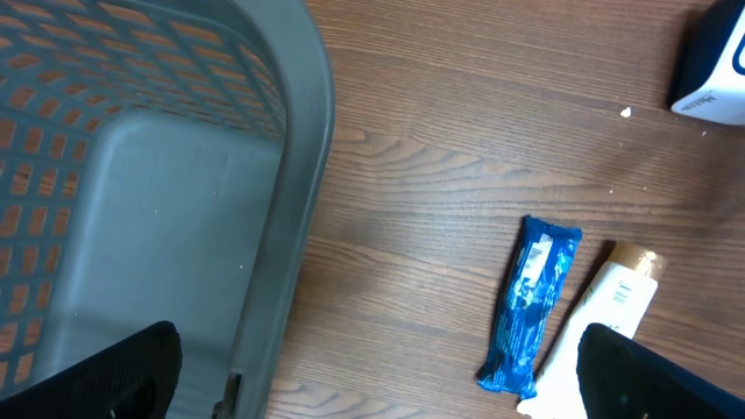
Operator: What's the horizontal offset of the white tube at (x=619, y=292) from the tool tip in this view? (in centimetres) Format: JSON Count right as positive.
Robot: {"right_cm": 24.4}
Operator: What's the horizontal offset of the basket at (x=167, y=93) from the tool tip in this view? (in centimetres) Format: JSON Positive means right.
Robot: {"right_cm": -18.2}
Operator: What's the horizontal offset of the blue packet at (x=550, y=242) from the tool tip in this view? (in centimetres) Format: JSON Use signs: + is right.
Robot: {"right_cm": 18.0}
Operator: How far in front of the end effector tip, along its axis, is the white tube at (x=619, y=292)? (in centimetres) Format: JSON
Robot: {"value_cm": 22.8}
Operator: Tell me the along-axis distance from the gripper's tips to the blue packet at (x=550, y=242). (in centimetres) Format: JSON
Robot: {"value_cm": 26.2}
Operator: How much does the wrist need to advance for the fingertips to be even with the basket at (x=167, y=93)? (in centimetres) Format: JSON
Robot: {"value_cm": 27.0}
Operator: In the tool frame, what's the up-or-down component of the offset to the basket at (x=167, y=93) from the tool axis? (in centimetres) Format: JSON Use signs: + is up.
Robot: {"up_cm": 2.0}
